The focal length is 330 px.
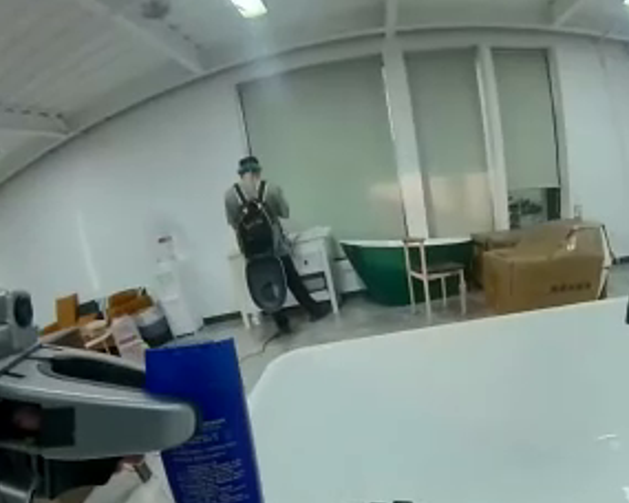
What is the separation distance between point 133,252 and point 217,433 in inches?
185.58

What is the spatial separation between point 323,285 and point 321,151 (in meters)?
1.512

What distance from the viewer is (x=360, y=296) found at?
371.5 cm

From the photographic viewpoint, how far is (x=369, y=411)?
0.811 m

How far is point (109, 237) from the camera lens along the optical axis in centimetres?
434.6

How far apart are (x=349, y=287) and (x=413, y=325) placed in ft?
4.277

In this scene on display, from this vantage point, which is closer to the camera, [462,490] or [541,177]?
[462,490]

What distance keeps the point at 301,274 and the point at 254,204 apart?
89.4cm

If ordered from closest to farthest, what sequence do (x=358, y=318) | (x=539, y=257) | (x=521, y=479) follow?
(x=521, y=479), (x=539, y=257), (x=358, y=318)

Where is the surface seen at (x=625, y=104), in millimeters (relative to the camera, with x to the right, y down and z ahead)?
(3459, -2037, 2922)

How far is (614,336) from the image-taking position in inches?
28.79

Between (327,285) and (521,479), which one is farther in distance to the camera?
(327,285)

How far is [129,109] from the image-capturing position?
4.102m

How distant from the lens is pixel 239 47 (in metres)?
3.576

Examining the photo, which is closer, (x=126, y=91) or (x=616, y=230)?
(x=616, y=230)

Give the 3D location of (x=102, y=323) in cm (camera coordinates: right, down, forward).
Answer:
(-194.4, 54.6, 288.9)

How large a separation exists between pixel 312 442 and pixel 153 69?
4254 millimetres

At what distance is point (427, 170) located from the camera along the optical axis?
3.637 m

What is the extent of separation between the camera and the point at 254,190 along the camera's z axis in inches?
114.59

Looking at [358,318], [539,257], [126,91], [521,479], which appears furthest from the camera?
[126,91]

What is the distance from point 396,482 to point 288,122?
3.795 meters

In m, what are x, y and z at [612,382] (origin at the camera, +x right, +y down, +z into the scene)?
(0.900, 0.357, 0.701)

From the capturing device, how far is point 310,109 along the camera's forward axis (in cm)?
380.4
